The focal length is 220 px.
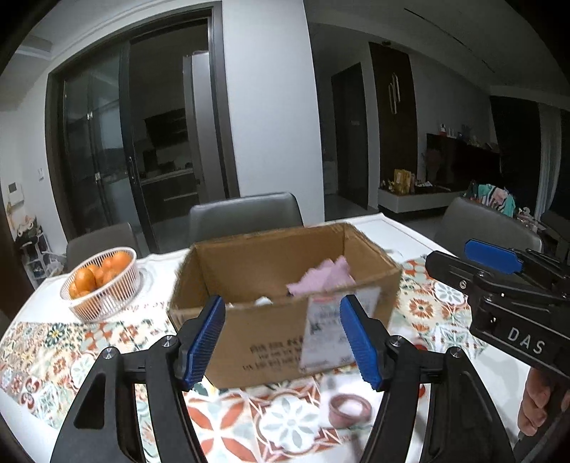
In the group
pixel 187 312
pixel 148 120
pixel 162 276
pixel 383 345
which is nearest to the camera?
pixel 383 345

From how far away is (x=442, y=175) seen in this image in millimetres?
2378

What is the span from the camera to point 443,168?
2.338 metres

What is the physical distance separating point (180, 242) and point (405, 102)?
3292 millimetres

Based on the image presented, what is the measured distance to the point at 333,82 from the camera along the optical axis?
2.785 m

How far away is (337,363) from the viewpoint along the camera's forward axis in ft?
0.798

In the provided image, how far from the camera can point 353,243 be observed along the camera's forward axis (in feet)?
0.985

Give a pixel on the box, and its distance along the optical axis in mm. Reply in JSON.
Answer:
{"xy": [270, 320], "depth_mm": 186}

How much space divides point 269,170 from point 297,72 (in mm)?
729

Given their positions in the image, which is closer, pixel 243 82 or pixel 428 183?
pixel 243 82

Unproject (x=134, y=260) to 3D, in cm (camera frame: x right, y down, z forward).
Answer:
(-35.9, 4.5, 44.2)

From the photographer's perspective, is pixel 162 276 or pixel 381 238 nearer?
pixel 162 276

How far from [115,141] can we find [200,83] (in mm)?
745

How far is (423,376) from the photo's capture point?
0.195 ft

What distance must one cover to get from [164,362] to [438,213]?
128.13 inches

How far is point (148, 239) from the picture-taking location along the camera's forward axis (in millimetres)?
1469

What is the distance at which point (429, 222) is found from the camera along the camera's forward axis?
88.84 inches

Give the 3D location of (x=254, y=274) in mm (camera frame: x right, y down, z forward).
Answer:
(-43, 49, 330)
